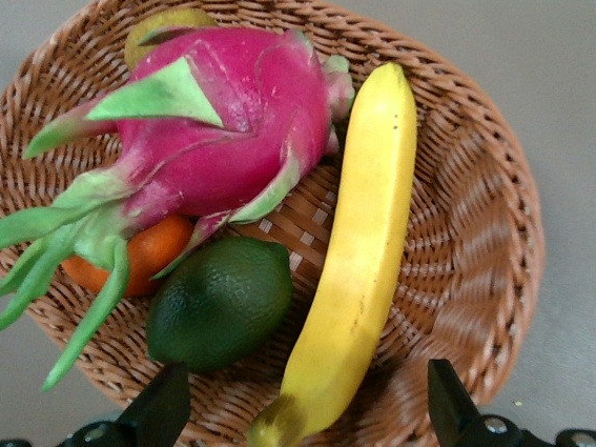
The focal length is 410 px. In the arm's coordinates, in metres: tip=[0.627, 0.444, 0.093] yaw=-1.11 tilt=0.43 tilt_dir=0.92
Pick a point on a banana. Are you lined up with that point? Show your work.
Banana: pixel (334, 349)
Spot straight below the gripper: (320, 366)
Error right in the picture ≈ 0.006 m
Error up in the picture ≈ 0.007 m
Picture right, in the arm's axes = (cos(yaw), sin(yaw)) = (cos(-1.11), sin(-1.11)) = (0.445, -0.896)
Picture up, in the arm's axes = (-sin(yaw), cos(yaw)) = (0.896, 0.445)
Move = error right × picture right + error up × picture up = 0.006 × (0.445, -0.896) + 0.007 × (0.896, 0.445) = (0.009, -0.002) m
Target = tip + move = (0.627, 0.444) + (0.009, -0.002) = (0.636, 0.442) m
Length of the move = √(0.009² + (-0.002)²) = 0.009 m
Lined up (within 0.02 m)? 0.009 < 0.02, so yes
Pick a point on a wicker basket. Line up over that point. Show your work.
Wicker basket: pixel (465, 299)
Spot straight below the gripper: (320, 366)
Error right in the picture ≈ 0.069 m
Error up in the picture ≈ 0.031 m
Picture right, in the arm's axes = (cos(yaw), sin(yaw)) = (cos(-1.11), sin(-1.11)) = (0.445, -0.896)
Picture up, in the arm's axes = (-sin(yaw), cos(yaw)) = (0.896, 0.445)
Move = error right × picture right + error up × picture up = 0.069 × (0.445, -0.896) + 0.031 × (0.896, 0.445) = (0.058, -0.048) m
Target = tip + move = (0.627, 0.444) + (0.058, -0.048) = (0.685, 0.396) m
Length of the move = √(0.058² + (-0.048)²) = 0.075 m
Lined up before the move (within 0.02 m)? 0.075 ≥ 0.02, so no
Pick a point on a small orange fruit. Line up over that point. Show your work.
Small orange fruit: pixel (159, 244)
Spot straight below the gripper: (320, 366)
Error right in the picture ≈ -0.088 m
Error up in the picture ≈ 0.061 m
Picture right, in the arm's axes = (cos(yaw), sin(yaw)) = (cos(-1.11), sin(-1.11)) = (0.445, -0.896)
Picture up, in the arm's axes = (-sin(yaw), cos(yaw)) = (0.896, 0.445)
Move = error right × picture right + error up × picture up = -0.088 × (0.445, -0.896) + 0.061 × (0.896, 0.445) = (0.015, 0.106) m
Target = tip + move = (0.627, 0.444) + (0.015, 0.106) = (0.642, 0.550) m
Length of the move = √(0.015² + 0.106²) = 0.107 m
Lined up before the move (within 0.02 m)? 0.107 ≥ 0.02, so no
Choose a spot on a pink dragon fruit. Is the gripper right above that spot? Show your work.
Pink dragon fruit: pixel (224, 115)
Spot straight below the gripper: (320, 366)
Error right in the picture ≈ -0.036 m
Error up in the picture ≈ 0.110 m
Picture right, in the arm's axes = (cos(yaw), sin(yaw)) = (cos(-1.11), sin(-1.11)) = (0.445, -0.896)
Picture up, in the arm's axes = (-sin(yaw), cos(yaw)) = (0.896, 0.445)
Move = error right × picture right + error up × picture up = -0.036 × (0.445, -0.896) + 0.110 × (0.896, 0.445) = (0.083, 0.081) m
Target = tip + move = (0.627, 0.444) + (0.083, 0.081) = (0.710, 0.525) m
Length of the move = √(0.083² + 0.081²) = 0.116 m
Lined up (within 0.02 m)? 0.116 ≥ 0.02, so no
